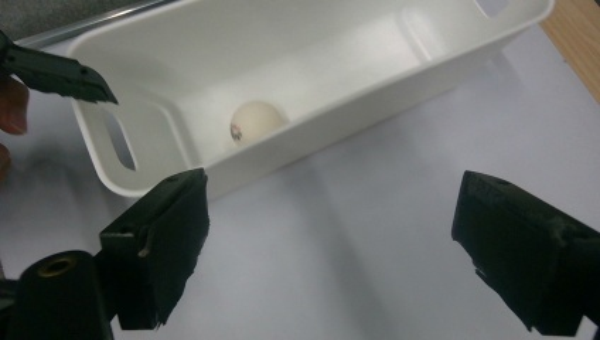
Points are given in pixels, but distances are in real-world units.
Pixel <537, 61> and pixel <23, 125> sit about 39.7 cm from each other.
Pixel <23, 125> and pixel <452, 316> differ in depth, and the closer of them is pixel <23, 125>.
The distance from the camera to pixel <249, 150> comes out to 16.0 cm.
Checking pixel <537, 61> against pixel <310, 203>, the one with less depth is pixel <310, 203>.
Pixel <412, 148> sits 26.1 cm from the camera.
The picture puts pixel <270, 274> at a depth of 23.3 cm.
